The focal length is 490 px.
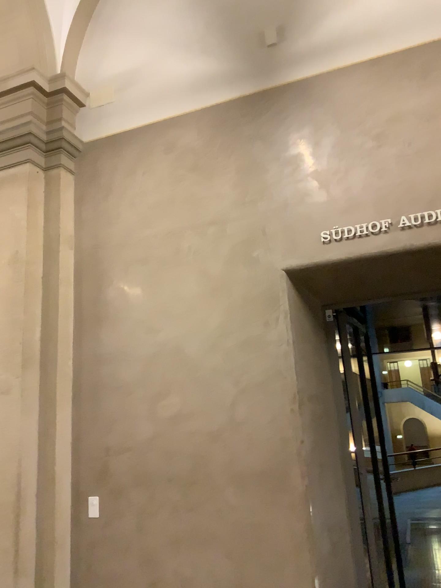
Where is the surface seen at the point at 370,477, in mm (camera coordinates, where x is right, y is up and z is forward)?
(1337, -1691, 4348)

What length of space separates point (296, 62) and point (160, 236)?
1.74m

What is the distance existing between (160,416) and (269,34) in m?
3.15

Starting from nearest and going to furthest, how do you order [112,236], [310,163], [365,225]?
[365,225] → [310,163] → [112,236]

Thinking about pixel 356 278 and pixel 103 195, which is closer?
pixel 356 278

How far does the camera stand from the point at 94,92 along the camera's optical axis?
4.53m

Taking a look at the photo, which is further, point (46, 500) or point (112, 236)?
point (112, 236)

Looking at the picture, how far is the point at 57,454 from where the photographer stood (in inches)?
146

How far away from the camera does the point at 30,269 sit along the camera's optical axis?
3941 millimetres

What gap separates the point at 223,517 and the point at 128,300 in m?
1.74

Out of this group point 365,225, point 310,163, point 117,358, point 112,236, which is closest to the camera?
point 365,225

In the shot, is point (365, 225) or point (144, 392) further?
point (144, 392)

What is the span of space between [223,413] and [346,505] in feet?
3.82

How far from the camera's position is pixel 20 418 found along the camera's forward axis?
3.68 m

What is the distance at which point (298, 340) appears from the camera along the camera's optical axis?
136 inches

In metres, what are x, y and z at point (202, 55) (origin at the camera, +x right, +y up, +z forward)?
(-0.15, 1.99, 4.18)

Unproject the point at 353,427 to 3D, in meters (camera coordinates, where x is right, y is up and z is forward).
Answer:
(1.18, -1.23, 4.30)

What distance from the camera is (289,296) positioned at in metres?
3.47

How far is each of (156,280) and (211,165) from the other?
3.34ft

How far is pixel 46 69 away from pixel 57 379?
272 centimetres

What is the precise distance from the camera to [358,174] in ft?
11.3

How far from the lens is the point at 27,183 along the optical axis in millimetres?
4168

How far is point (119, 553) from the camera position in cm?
349
